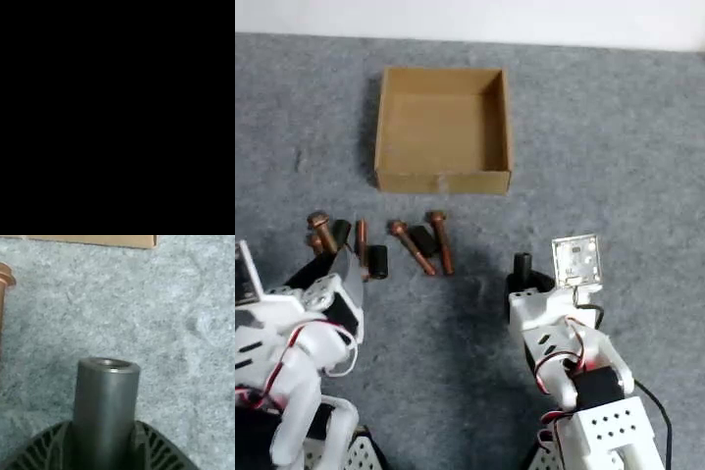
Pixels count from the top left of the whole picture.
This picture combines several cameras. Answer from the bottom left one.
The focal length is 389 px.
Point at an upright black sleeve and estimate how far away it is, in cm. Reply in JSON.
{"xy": [106, 402], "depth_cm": 11.2}
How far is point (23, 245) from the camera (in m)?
0.233
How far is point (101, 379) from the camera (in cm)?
11.1
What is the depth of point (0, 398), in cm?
18.8
